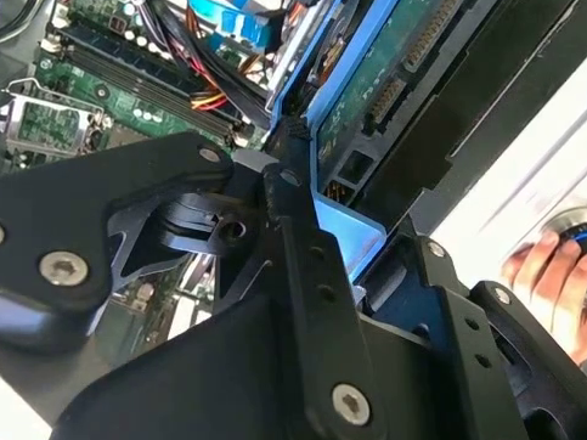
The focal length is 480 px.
Guess how far the disk seen at [425, 41] is from the lens. Measure in millimeters.
108
Which is nearer to the camera, would you say: the spot at [51, 323] or the spot at [438, 127]?
spot at [51, 323]
Give the depth of the spot at [261, 241] relative to the camera. Measure in millimeters.
104
